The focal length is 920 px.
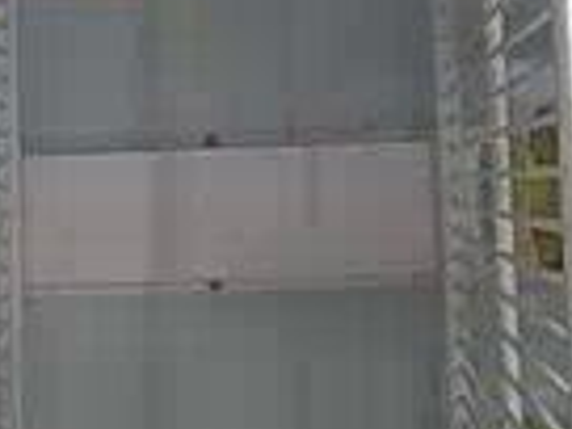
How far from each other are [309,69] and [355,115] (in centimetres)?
4.3

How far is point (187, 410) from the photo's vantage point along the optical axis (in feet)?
1.994

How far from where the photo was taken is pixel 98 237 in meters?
0.600

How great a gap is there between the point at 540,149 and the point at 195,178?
12.40 inches

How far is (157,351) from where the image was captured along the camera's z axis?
0.607 meters

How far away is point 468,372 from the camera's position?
21.78 inches

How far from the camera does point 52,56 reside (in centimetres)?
60.3

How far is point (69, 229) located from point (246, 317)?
12.8 cm

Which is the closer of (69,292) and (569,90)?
(569,90)

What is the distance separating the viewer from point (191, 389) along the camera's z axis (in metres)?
0.607

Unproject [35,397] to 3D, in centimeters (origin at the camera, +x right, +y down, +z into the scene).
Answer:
(-16.2, 11.7, 61.2)

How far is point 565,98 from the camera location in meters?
0.240

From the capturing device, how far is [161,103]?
0.601 meters

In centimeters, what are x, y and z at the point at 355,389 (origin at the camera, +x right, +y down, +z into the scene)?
(4.5, 11.0, 59.9)

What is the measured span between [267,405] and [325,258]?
0.336 feet

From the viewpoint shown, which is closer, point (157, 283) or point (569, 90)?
point (569, 90)

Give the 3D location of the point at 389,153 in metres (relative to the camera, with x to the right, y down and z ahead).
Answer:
(0.066, -0.040, 0.584)

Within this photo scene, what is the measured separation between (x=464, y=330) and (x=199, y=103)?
22.2cm

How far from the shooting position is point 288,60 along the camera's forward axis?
0.594 m
